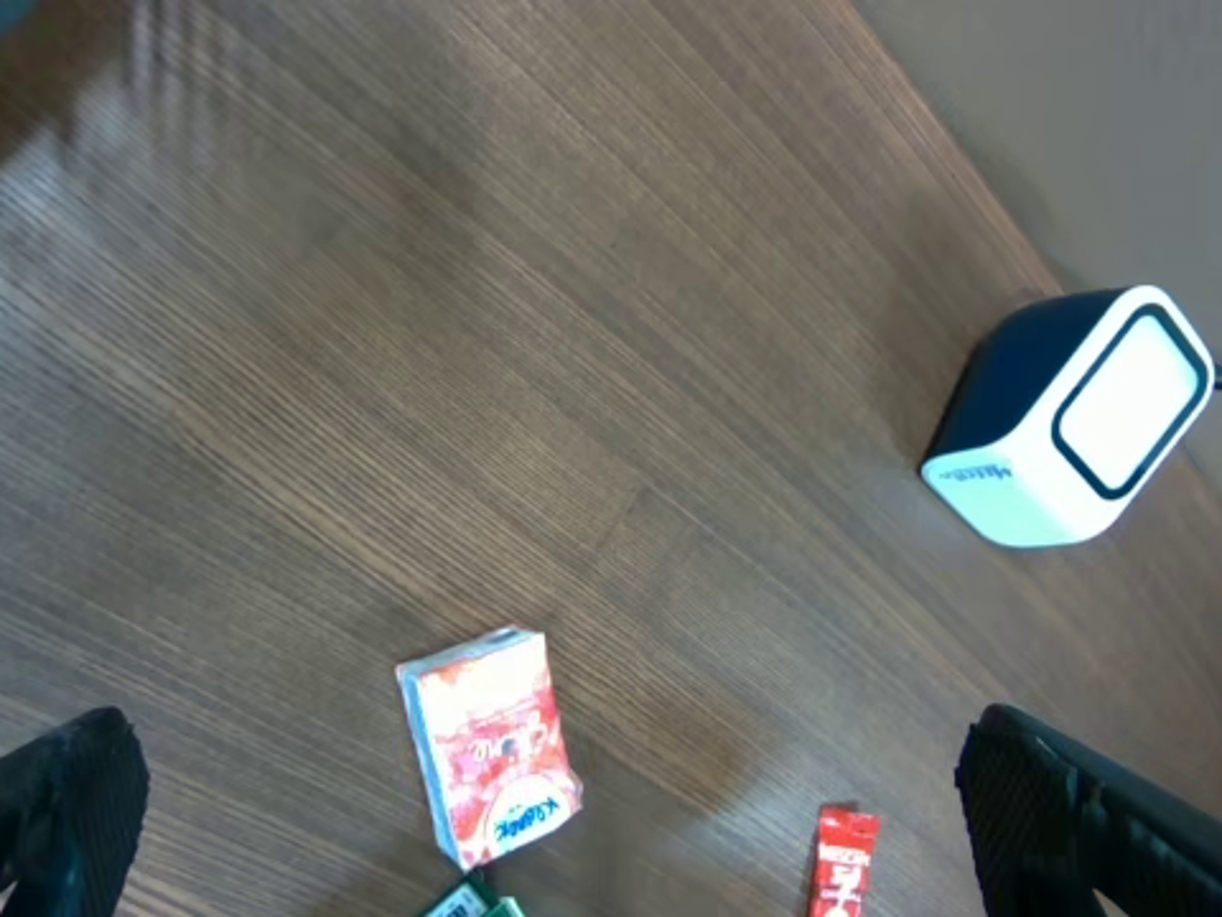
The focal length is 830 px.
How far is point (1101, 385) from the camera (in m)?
0.394
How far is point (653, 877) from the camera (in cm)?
35.8
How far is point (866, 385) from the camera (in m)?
0.427
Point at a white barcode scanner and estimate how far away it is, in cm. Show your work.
Position in the image: (1090, 378)
Endpoints: (993, 331), (1139, 485)
Apparent size = sqrt((1139 - 993)**2 + (485 - 331)**2) = 212 px
Physical size ~ 10.6 cm
Depth = focal length * physical size / apparent size = 830 * 10.6 / 212 = 41.5 cm
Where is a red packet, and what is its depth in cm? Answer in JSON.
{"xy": [846, 839], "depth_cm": 40.8}
